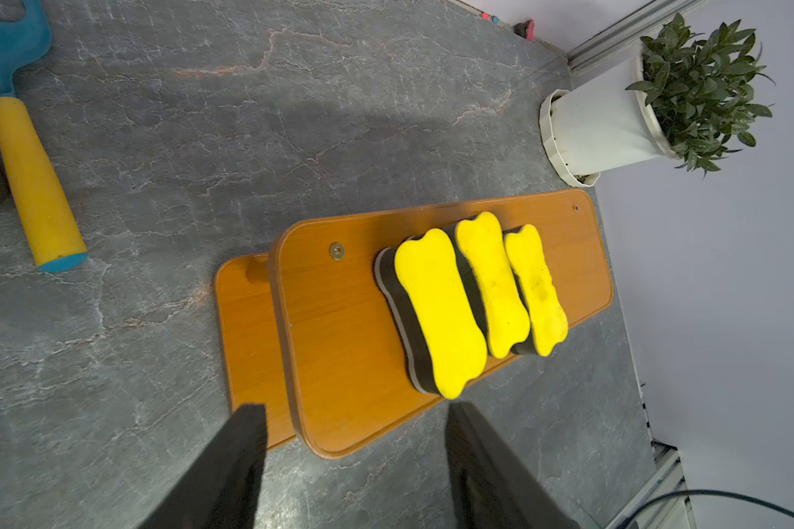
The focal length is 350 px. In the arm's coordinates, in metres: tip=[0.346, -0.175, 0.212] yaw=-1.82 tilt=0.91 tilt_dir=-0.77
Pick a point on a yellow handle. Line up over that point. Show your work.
Yellow handle: at (36, 179)
Going straight down, the gripper lands at: (206, 367)
Gap right in the image: about -0.111 m
Gap up in the image: about 0.104 m
Image right, in the arm's axes = (cos(yaw), sin(yaw)) = (cos(-1.82), sin(-1.82)) = (-0.247, -0.969)
Image up, in the arm's axes = (-sin(yaw), cos(yaw)) = (0.969, -0.247)
Move = gap right * image right + gap up * image up = -0.111 * (-0.247, -0.969) + 0.104 * (0.969, -0.247) = (0.128, 0.082) m
Target = tip + move = (0.346, -0.175) + (0.128, 0.082) = (0.474, -0.093) m
Length of the move = sqrt(0.128^2 + 0.082^2) = 0.152 m
Already lined up (within 0.02 m)? 0.152 >= 0.02, so no
